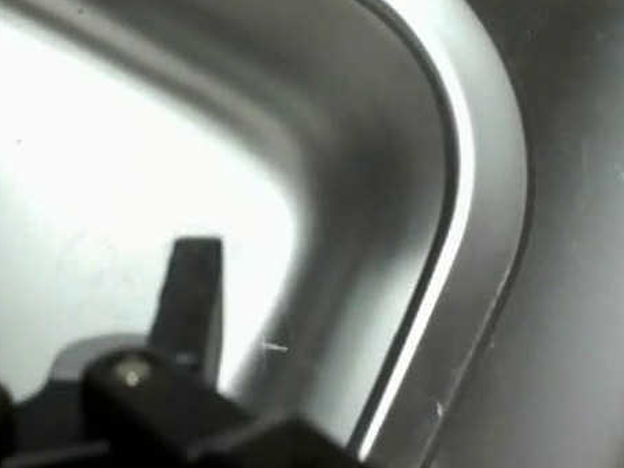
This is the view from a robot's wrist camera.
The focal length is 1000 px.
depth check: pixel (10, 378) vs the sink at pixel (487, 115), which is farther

pixel (10, 378)

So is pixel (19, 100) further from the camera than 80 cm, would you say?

No.

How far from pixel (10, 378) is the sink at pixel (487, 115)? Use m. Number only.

0.267

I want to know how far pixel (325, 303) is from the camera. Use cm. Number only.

51.3

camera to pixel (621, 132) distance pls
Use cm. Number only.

41.9

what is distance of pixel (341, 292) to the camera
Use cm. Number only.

50.7

